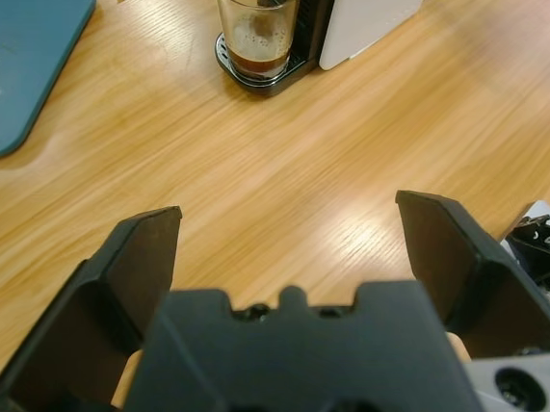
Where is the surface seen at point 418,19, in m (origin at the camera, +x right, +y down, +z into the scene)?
(0.192, -0.248, 0.392)

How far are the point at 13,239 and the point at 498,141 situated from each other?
1.762ft

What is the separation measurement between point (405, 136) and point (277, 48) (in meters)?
0.17

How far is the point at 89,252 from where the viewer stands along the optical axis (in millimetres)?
273

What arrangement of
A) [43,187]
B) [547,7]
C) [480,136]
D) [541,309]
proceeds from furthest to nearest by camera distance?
[547,7]
[480,136]
[43,187]
[541,309]

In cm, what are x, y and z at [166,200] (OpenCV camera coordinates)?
(-11.0, -0.5, 29.4)

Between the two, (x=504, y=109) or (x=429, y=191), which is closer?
(x=429, y=191)

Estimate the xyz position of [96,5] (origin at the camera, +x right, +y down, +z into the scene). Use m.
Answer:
(-0.212, -0.239, 0.359)

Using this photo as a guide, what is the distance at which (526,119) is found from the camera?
1.176 feet

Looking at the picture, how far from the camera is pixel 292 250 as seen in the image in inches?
11.36

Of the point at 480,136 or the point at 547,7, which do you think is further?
the point at 547,7

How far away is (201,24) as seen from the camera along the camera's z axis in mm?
361

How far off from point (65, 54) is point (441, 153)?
0.43 metres

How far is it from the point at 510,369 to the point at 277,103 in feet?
1.08

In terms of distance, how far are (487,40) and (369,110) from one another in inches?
8.51

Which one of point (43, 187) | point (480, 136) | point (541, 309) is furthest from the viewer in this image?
point (480, 136)

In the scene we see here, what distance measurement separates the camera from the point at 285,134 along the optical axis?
0.33 meters

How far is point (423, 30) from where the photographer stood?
0.39 meters

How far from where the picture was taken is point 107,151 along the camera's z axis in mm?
305

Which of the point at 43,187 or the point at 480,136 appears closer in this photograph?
the point at 43,187

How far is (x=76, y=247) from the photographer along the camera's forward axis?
274 millimetres

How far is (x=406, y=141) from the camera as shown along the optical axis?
336mm

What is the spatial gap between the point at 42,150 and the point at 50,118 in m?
0.04
